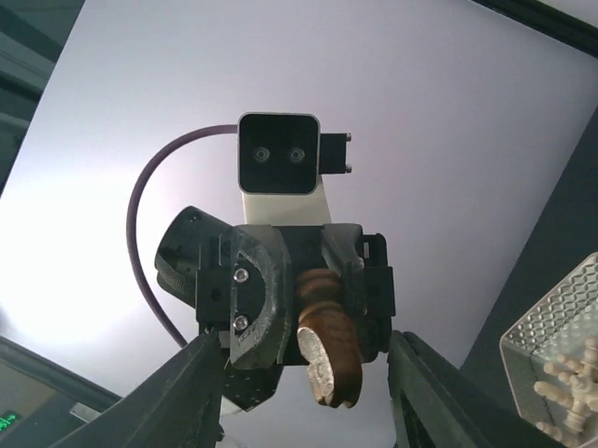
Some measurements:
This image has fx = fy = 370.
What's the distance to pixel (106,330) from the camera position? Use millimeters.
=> Roughly 739 millimeters from the viewpoint.
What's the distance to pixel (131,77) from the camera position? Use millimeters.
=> Roughly 716 millimeters from the viewpoint.
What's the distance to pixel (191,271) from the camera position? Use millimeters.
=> Roughly 258 millimeters from the viewpoint.
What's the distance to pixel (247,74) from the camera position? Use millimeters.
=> Roughly 707 millimeters from the viewpoint.
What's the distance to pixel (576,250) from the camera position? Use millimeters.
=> Roughly 498 millimeters from the viewpoint.
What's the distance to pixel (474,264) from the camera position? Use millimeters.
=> Roughly 693 millimeters from the viewpoint.
